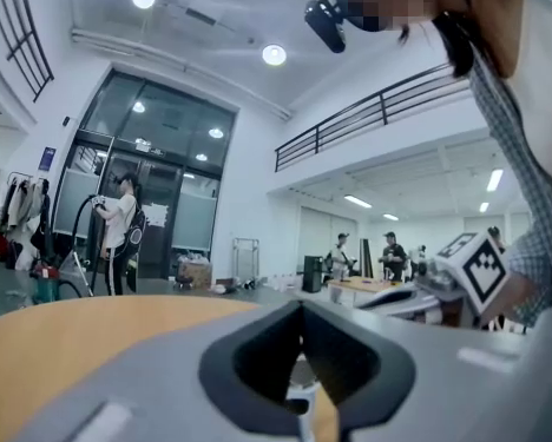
Input: What's farther from the viewpoint: the point at [293, 291] or the point at [161, 272]?
Output: the point at [293, 291]
Input: What's farther from the viewpoint: the point at [324, 71] or the point at [332, 229]?
Output: the point at [332, 229]
Input: What's the distance from my viewpoint to the point at [221, 229]? Round it.
Output: approx. 3.0 m
